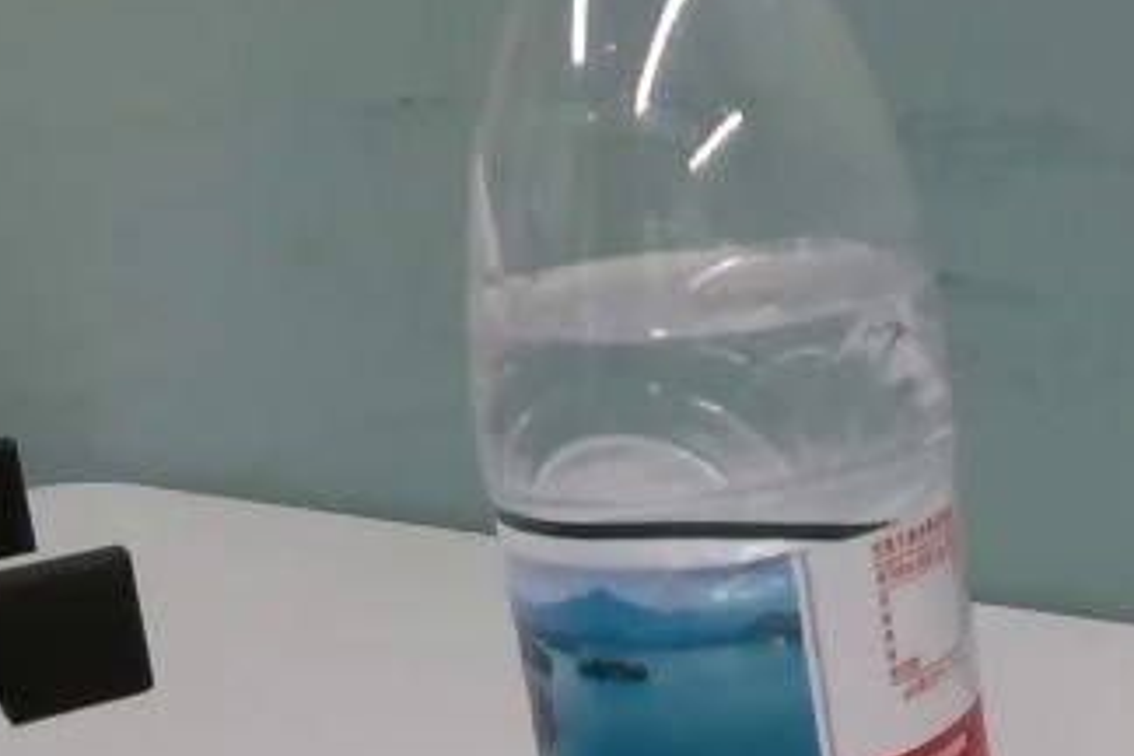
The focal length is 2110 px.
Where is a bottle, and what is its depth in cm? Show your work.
Position in the image: (708, 351)
Endpoints: (481, 434), (945, 364)
Apparent size = sqrt((945 - 481)**2 + (434 - 364)**2) = 469 px
Physical size ~ 6.1 cm
Distance from the camera = focal length * physical size / apparent size = 2110 * 6.1 / 469 = 27.4 cm
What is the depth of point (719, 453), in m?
0.257
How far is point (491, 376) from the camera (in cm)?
27.0
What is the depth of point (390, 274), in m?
0.780
